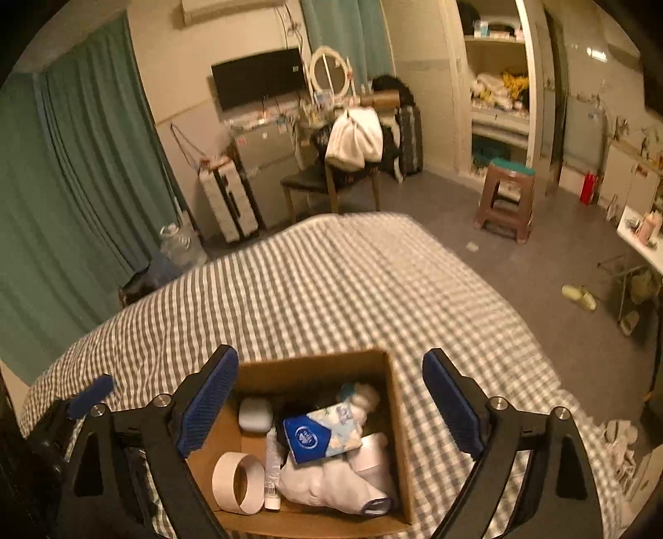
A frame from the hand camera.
(1) Hey, which is nearer the camera, the bed at pixel 352,282 or the blue tissue pack at pixel 319,435?
Solution: the blue tissue pack
(2) please estimate depth for the white cloth at pixel 327,485
Solution: 19.6cm
(3) What's the camera depth reading for the point at 132,345?
Solution: 38.6cm
(4) Please tell me the depth of the white tube at pixel 272,468 as seen from the camera.
Solution: 24.4cm
(5) Please tell me the depth of the point at 397,339 as seen from the camera.
Solution: 35.8cm
(6) Estimate the distance from the camera to the pale blue case at pixel 255,413.
Solution: 29.3cm
(7) If I'm looking through this camera, how far away is the point at 540,280?
Solution: 110.4cm
(8) What's the distance to the point at 261,161 from the camera position?
Solution: 165.6cm
